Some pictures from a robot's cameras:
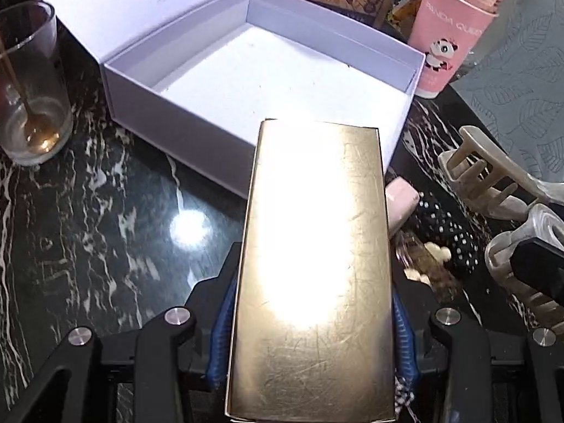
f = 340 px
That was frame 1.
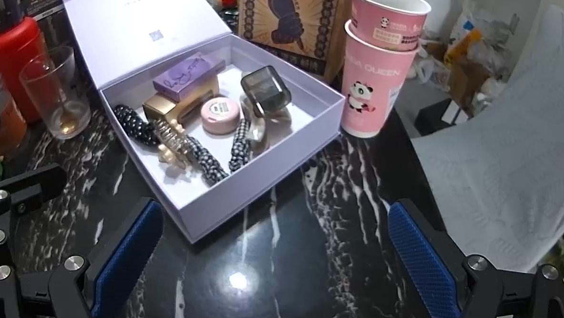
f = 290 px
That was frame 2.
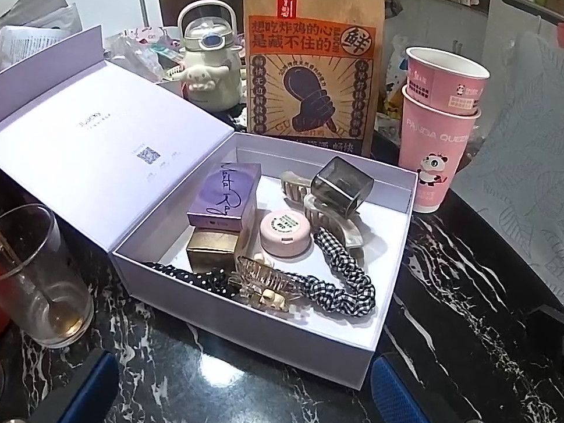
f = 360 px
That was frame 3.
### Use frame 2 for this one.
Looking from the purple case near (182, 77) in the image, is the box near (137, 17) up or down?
Up

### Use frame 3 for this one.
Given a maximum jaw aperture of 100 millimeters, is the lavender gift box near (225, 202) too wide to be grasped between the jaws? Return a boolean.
False

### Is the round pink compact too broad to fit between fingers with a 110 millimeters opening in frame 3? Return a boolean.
False

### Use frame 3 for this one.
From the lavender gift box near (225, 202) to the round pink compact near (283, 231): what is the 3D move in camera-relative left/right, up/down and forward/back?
54 millimeters right, 25 millimeters down, 16 millimeters forward

